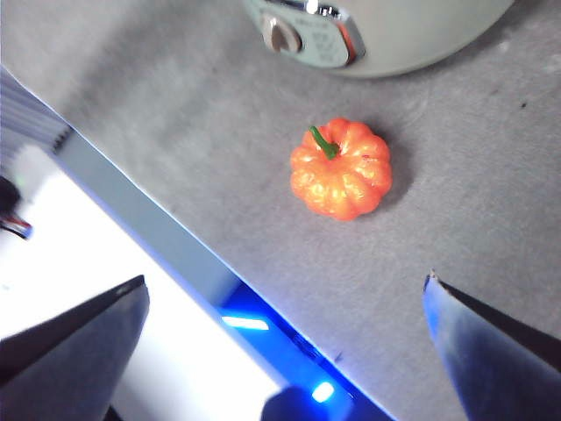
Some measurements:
### how far up or down should you move the gripper, in its own frame, to line up on the sage-green electric pot at (413, 31)? I need it in inches. Just the number. Count up as positive.
3.5

### Work out how far left or right the small ribbed orange pumpkin at (340, 168) is from the claw. I need it in inches. Just the number. Positive means right.
1.6

### Does the sage-green electric pot at (413, 31) lie left or right of the jaws?
right

